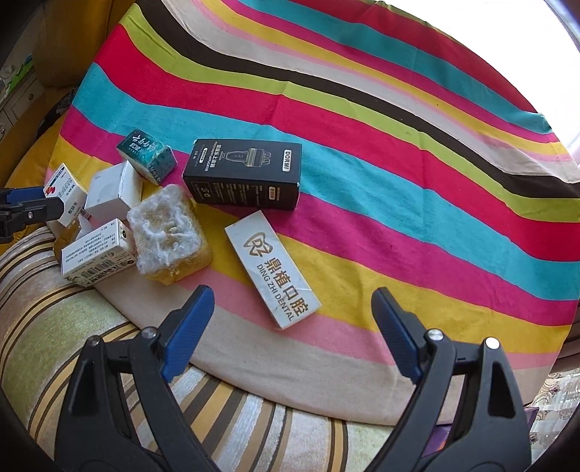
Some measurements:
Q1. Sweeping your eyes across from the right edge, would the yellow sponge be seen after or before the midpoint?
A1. after

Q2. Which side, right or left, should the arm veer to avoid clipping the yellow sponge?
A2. right

